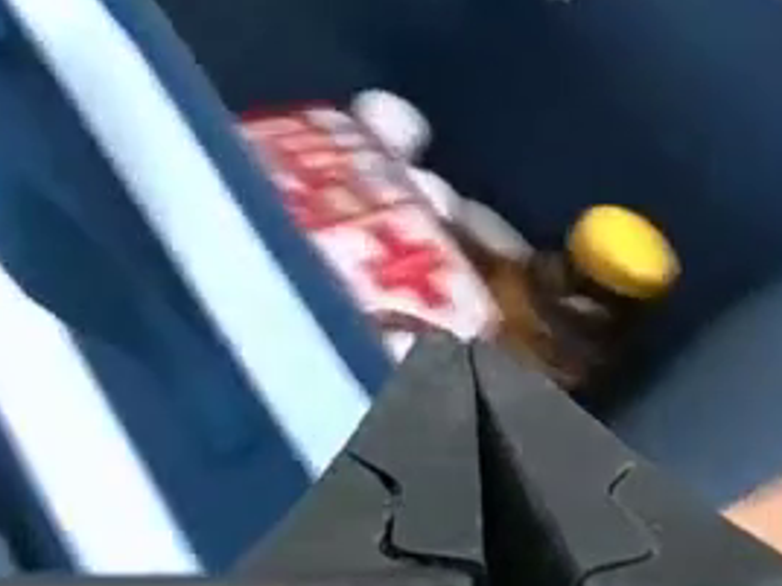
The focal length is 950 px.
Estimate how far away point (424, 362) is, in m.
0.097
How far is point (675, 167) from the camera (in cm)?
51.5
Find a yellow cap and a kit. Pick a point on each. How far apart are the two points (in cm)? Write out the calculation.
Yellow cap: pixel (622, 246), depth ≈ 46.7 cm
Kit: pixel (357, 214), depth ≈ 46.3 cm
Offset across the image ≈ 13.2 cm
Depth offset = 46.7 - 46.3 = 0.4 cm
Distance = √(offset across the image² + depth offset²) = √(13.2² + 0.4²) = 13.2 cm
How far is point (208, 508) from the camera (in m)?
0.223
